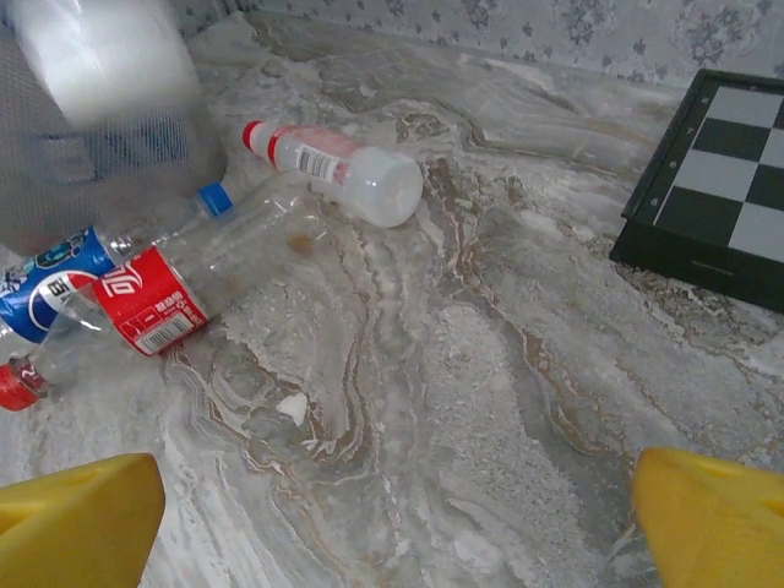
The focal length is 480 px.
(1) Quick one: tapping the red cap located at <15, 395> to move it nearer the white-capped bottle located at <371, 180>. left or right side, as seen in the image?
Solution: left
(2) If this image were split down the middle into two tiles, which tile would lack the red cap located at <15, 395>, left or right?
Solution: right
